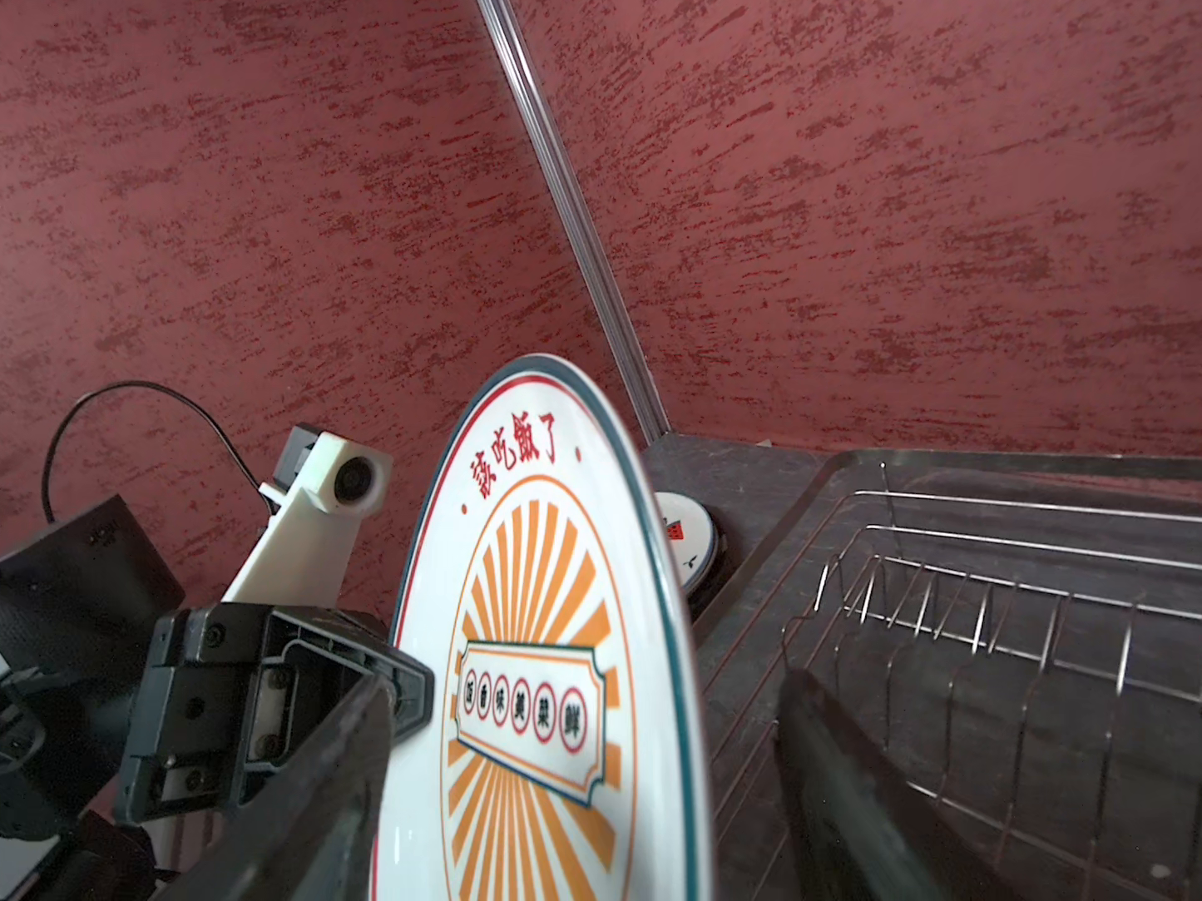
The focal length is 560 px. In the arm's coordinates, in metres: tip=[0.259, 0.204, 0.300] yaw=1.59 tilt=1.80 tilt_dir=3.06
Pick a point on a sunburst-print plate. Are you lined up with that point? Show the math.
Sunburst-print plate: pixel (550, 781)
Where the gripper would land if it went straight down: (610, 795)
Offset right in the image ~ -0.017 m
Offset up in the image ~ 0.018 m
Image right, in the arm's axes = (cos(yaw), sin(yaw)) = (cos(1.59), sin(1.59)) = (-0.019, 1.000)
Image up, in the arm's axes = (-sin(yaw), cos(yaw)) = (-1.000, -0.019)
Move = offset right * image right + offset up * image up = -0.017 * (-0.019, 1.000) + 0.018 * (-1.000, -0.019) = (-0.018, -0.017) m
Goal = tip + move = (0.259, 0.204) + (-0.018, -0.017) = (0.241, 0.187) m
Length of the move = sqrt((-0.018)**2 + (-0.017)**2) = 0.025 m
Lined up (within 0.02 m)? 0.025 >= 0.02, so no
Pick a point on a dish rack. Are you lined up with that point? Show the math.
Dish rack: pixel (1094, 636)
Where the gripper would land if it went straight down: (610, 795)
Offset right in the image ~ 0.255 m
Offset up in the image ~ 0.238 m
Image right, in the arm's axes = (cos(yaw), sin(yaw)) = (cos(1.59), sin(1.59)) = (-0.019, 1.000)
Image up, in the arm's axes = (-sin(yaw), cos(yaw)) = (-1.000, -0.019)
Move = offset right * image right + offset up * image up = 0.255 * (-0.019, 1.000) + 0.238 * (-1.000, -0.019) = (-0.243, 0.250) m
Goal = tip + move = (0.259, 0.204) + (-0.243, 0.250) = (0.016, 0.454) m
Length of the move = sqrt((-0.243)**2 + 0.250**2) = 0.349 m
Lined up (within 0.02 m)? 0.349 >= 0.02, so no
